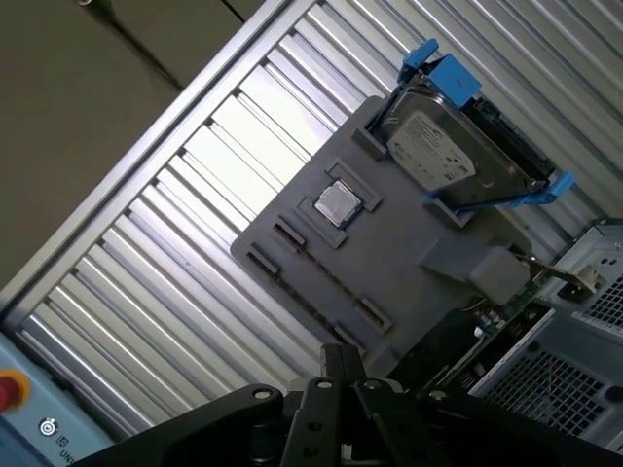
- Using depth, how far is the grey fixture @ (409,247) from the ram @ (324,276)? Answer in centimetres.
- About 8.5 centimetres.
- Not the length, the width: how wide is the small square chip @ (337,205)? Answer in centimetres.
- Probably around 3.5 centimetres.
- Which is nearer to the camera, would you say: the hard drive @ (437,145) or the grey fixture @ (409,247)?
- The hard drive is closest.
